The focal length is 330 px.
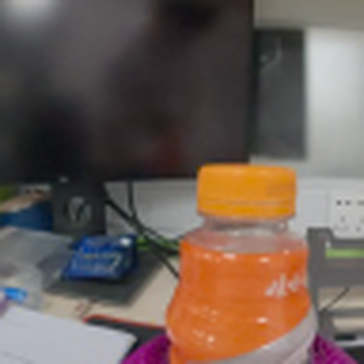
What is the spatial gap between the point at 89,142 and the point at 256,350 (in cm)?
43.4

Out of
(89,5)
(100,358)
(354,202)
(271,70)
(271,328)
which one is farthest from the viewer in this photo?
(271,70)

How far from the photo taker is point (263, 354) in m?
0.09

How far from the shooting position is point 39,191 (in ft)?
2.04

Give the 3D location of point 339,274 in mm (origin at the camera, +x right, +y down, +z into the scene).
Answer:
(196, 118, 374)

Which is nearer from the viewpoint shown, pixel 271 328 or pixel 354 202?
pixel 271 328

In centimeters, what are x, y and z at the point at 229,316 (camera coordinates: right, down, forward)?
(1.3, 4.1, 9.4)

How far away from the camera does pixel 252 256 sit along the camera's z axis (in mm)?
93

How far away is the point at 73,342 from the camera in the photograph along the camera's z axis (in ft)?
1.04

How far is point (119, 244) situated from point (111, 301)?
0.325 ft

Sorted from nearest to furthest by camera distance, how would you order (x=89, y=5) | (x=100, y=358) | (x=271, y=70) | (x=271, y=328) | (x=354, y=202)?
(x=271, y=328) < (x=100, y=358) < (x=89, y=5) < (x=354, y=202) < (x=271, y=70)

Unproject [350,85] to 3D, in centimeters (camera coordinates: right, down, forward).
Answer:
(27.7, -16.8, 48.9)

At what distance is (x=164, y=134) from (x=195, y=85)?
0.08 meters

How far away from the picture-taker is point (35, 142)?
0.47 meters

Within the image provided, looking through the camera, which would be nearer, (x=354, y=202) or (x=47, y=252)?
(x=47, y=252)

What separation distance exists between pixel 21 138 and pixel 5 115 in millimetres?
47

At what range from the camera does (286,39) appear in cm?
50.6

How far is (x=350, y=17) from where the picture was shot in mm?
459

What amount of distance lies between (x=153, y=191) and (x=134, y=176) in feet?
0.33

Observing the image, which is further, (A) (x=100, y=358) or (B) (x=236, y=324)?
(A) (x=100, y=358)

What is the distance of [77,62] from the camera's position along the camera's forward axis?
45.4 centimetres

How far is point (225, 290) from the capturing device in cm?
9.5

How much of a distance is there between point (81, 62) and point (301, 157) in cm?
38.6
